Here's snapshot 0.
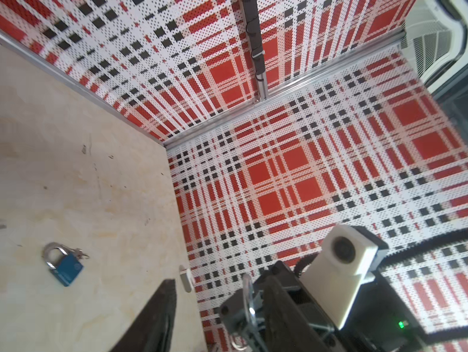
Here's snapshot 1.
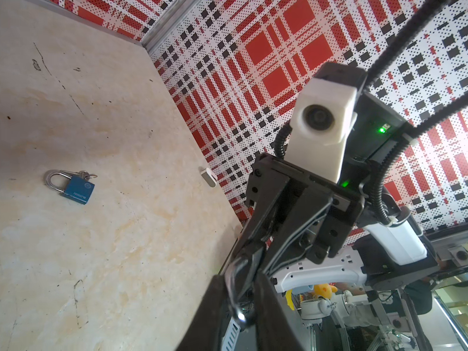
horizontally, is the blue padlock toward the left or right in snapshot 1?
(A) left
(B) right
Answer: A
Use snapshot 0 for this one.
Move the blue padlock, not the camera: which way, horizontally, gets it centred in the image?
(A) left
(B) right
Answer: B
